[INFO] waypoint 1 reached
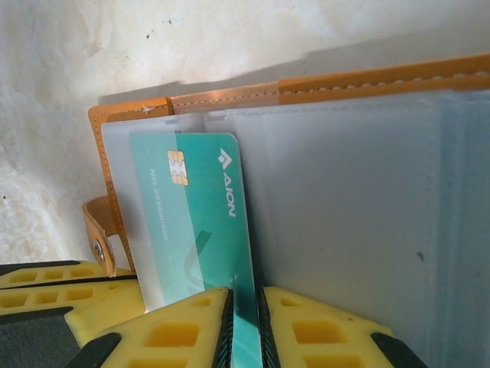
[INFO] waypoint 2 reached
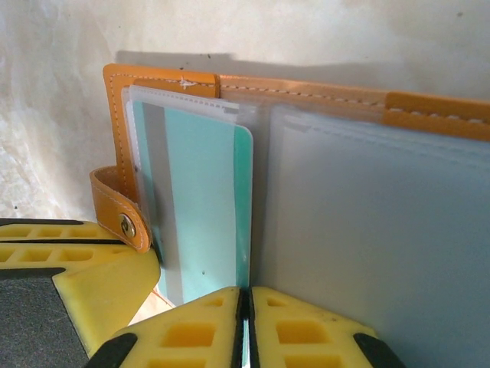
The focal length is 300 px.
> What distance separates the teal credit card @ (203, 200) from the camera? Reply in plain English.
Its depth is about 0.092 m.
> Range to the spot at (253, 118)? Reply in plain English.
It's 0.074 m away.
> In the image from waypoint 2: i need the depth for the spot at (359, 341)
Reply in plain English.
About 0.060 m from the camera.
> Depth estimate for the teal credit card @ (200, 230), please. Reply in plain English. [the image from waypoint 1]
0.095 m or so.
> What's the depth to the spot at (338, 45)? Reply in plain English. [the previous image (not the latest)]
About 0.067 m.
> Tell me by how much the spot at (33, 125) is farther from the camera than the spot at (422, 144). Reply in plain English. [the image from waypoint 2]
The spot at (33, 125) sits 0.143 m further back.
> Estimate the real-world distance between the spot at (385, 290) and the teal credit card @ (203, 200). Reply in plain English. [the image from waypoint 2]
My estimate is 0.054 m.
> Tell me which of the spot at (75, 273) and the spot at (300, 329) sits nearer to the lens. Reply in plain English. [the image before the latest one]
The spot at (300, 329), I think.
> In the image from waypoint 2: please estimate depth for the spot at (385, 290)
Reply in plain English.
Somewhere near 0.064 m.
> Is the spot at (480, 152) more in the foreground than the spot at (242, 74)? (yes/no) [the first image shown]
yes
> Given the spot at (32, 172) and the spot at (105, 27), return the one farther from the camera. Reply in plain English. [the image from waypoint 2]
The spot at (32, 172), it's more distant.
